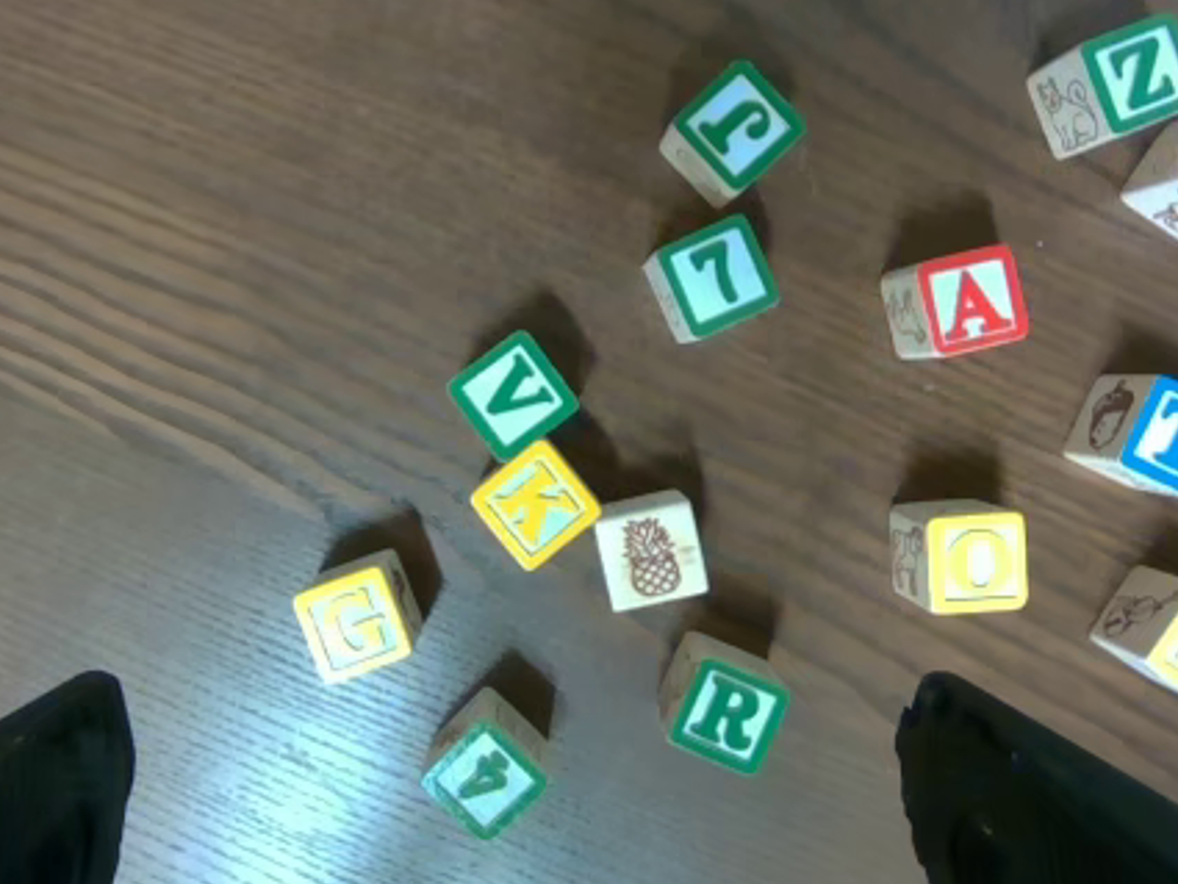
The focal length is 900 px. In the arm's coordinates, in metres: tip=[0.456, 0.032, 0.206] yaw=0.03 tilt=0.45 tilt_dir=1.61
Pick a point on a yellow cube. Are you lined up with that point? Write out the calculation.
Yellow cube: pixel (536, 505)
Spot straight below the gripper: (505, 518)
Error right in the picture ≈ 0.009 m
Error up in the picture ≈ 0.004 m
Picture right, in the arm's axes = (cos(yaw), sin(yaw)) = (cos(0.03), sin(0.03)) = (1.000, 0.030)
Picture up, in the arm's axes = (-sin(yaw), cos(yaw)) = (-0.030, 1.000)
Move = error right × picture right + error up × picture up = 0.009 × (1.000, 0.030) + 0.004 × (-0.030, 1.000) = (0.009, 0.004) m
New position = tip + move = (0.456, 0.032) + (0.009, 0.004) = (0.465, 0.036) m
Length of the move = √(0.009² + 0.004²) = 0.010 m
Lined up (within 0.02 m)? 0.010 < 0.02, so yes
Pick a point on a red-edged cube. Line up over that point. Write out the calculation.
Red-edged cube: pixel (954, 297)
Spot straight below the gripper: (505, 518)
Error right in the picture ≈ 0.135 m
Error up in the picture ≈ 0.069 m
Picture right, in the arm's axes = (cos(yaw), sin(yaw)) = (cos(0.03), sin(0.03)) = (1.000, 0.030)
Picture up, in the arm's axes = (-sin(yaw), cos(yaw)) = (-0.030, 1.000)
Move = error right × picture right + error up × picture up = 0.135 × (1.000, 0.030) + 0.069 × (-0.030, 1.000) = (0.133, 0.073) m
New position = tip + move = (0.456, 0.032) + (0.133, 0.073) = (0.589, 0.105) m
Length of the move = √(0.133² + 0.073²) = 0.152 m
Lined up to begin with (within 0.02 m)? 0.152 ≥ 0.02, so no
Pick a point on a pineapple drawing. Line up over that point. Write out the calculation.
Pineapple drawing: pixel (652, 561)
Spot straight below the gripper: (505, 518)
Error right in the picture ≈ 0.045 m
Error up in the picture ≈ -0.012 m
Picture right, in the arm's axes = (cos(yaw), sin(yaw)) = (cos(0.03), sin(0.03)) = (1.000, 0.030)
Picture up, in the arm's axes = (-sin(yaw), cos(yaw)) = (-0.030, 1.000)
Move = error right × picture right + error up × picture up = 0.045 × (1.000, 0.030) + (-0.012) × (-0.030, 1.000) = (0.045, -0.011) m
New position = tip + move = (0.456, 0.032) + (0.045, -0.011) = (0.501, 0.021) m
Length of the move = √(0.045² + (-0.011)²) = 0.046 m
Lined up to begin with (within 0.02 m)? 0.046 ≥ 0.02, so no
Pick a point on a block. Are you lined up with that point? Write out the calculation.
Block: pixel (1176, 630)
Spot straight below the gripper: (505, 518)
Error right in the picture ≈ 0.205 m
Error up in the picture ≈ -0.031 m
Picture right, in the arm's axes = (cos(yaw), sin(yaw)) = (cos(0.03), sin(0.03)) = (1.000, 0.030)
Picture up, in the arm's axes = (-sin(yaw), cos(yaw)) = (-0.030, 1.000)
Move = error right × picture right + error up × picture up = 0.205 × (1.000, 0.030) + (-0.031) × (-0.030, 1.000) = (0.206, -0.025) m
New position = tip + move = (0.456, 0.032) + (0.206, -0.025) = (0.662, 0.007) m
Length of the move = √(0.206² + (-0.025)²) = 0.208 m
Lined up (within 0.02 m)? 0.208 ≥ 0.02, so no
